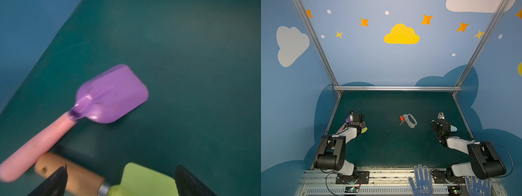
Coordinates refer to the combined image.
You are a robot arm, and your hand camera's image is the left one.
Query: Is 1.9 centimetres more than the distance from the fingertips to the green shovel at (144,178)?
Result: No
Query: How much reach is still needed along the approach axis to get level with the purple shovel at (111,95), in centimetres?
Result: 7.3
